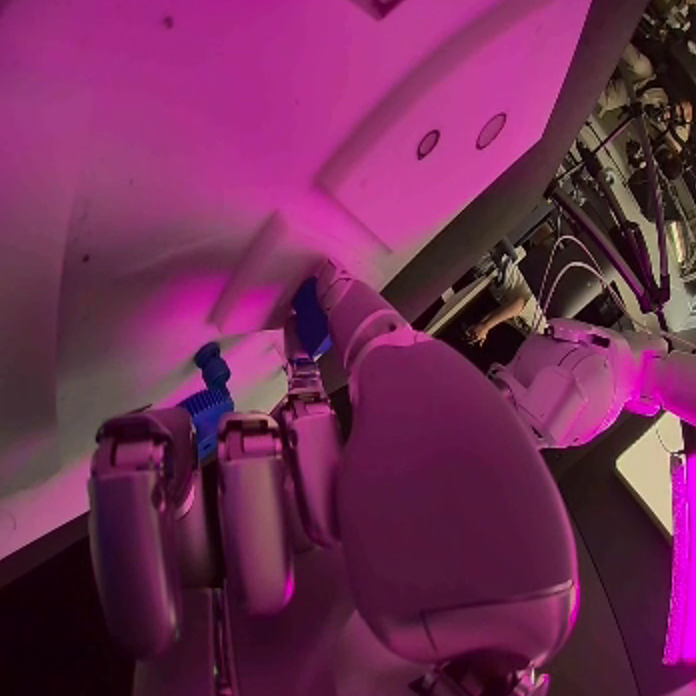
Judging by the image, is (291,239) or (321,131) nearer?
(321,131)

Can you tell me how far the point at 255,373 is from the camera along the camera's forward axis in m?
0.193

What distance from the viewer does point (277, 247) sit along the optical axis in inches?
3.79

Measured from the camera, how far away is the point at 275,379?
0.771ft

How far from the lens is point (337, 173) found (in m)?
0.090

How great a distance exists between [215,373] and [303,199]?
0.076m

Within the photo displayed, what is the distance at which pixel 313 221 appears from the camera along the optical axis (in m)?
0.106

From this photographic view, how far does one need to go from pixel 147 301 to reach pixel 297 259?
5.9 cm

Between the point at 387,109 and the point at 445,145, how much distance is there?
42 mm

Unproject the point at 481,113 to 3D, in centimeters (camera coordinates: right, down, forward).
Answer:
(5.9, -8.8, 9.8)

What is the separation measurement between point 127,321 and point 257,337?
0.083m

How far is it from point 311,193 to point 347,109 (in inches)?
1.11

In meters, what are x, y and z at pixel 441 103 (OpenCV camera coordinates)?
(0.033, -0.074, 0.083)

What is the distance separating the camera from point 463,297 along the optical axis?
141.5cm

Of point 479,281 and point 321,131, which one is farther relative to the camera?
point 479,281

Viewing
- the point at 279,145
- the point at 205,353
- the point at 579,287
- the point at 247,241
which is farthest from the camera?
the point at 579,287

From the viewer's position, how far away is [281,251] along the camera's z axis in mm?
99

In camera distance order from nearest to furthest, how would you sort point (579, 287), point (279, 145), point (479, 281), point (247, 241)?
point (279, 145)
point (247, 241)
point (579, 287)
point (479, 281)

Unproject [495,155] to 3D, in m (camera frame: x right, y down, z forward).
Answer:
(0.093, -0.103, 0.144)

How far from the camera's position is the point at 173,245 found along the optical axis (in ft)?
0.225

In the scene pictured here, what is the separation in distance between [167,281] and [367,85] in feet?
0.259

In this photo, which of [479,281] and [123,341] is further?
[479,281]

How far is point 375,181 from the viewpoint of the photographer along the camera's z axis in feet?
0.334
